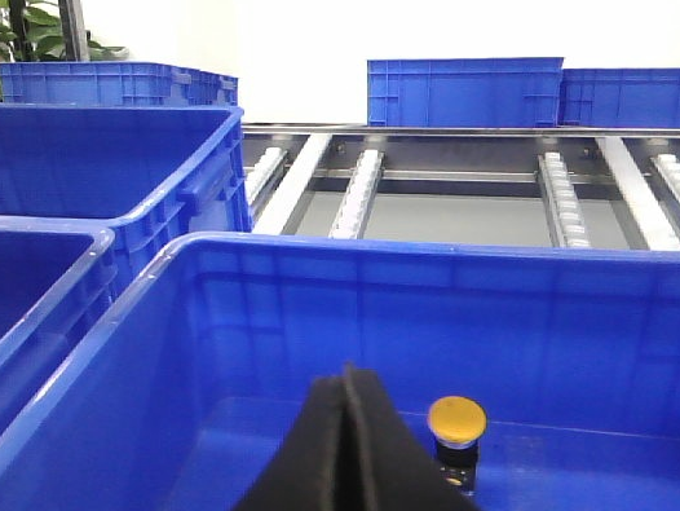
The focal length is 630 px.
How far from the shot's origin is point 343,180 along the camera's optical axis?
112.3 cm

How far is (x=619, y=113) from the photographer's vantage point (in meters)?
1.718

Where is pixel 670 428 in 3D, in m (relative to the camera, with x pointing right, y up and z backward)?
(0.254, -0.133, -0.499)

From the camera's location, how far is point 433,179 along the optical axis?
1115mm

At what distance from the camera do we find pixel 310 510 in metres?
0.073

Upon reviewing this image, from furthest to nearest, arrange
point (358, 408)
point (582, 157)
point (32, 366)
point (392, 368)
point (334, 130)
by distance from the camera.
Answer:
point (334, 130), point (582, 157), point (392, 368), point (32, 366), point (358, 408)

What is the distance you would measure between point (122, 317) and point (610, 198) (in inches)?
33.62

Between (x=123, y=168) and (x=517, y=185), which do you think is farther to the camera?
(x=517, y=185)

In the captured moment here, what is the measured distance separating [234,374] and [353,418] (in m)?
0.468

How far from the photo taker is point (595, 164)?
1074 millimetres

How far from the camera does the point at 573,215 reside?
88.3 cm

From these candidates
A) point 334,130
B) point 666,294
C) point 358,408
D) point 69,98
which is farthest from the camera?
point 69,98

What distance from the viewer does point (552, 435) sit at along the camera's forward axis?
20.18 inches

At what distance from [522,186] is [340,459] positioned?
105.9 centimetres

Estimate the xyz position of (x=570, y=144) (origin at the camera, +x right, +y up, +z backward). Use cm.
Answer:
(39.1, 18.8, -108.7)

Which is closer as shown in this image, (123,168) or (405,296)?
(405,296)

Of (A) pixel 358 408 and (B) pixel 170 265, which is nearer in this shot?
(A) pixel 358 408

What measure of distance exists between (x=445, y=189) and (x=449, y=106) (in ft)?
1.401

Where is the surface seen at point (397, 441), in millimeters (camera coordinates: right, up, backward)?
(8, -26, -88)

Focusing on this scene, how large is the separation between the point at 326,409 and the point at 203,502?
0.416 metres

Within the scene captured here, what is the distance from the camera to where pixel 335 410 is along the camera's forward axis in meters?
0.097

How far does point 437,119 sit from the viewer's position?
148.0cm

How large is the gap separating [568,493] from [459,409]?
0.111 m
